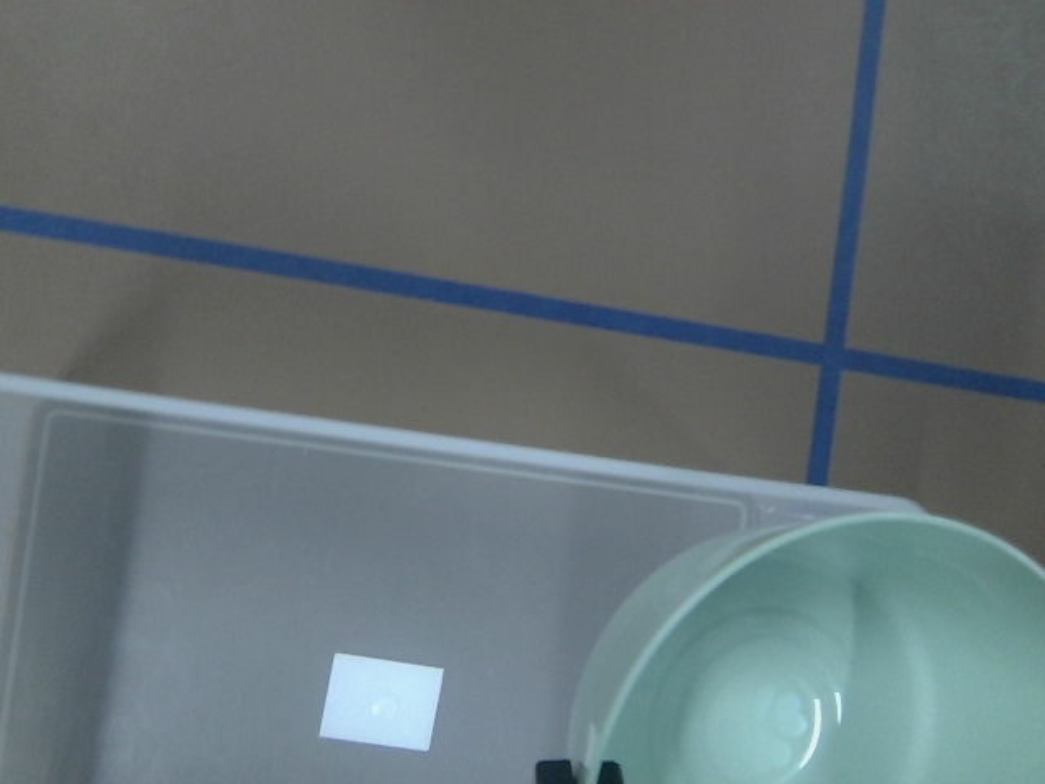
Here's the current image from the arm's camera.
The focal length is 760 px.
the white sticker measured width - 5cm
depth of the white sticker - 31cm
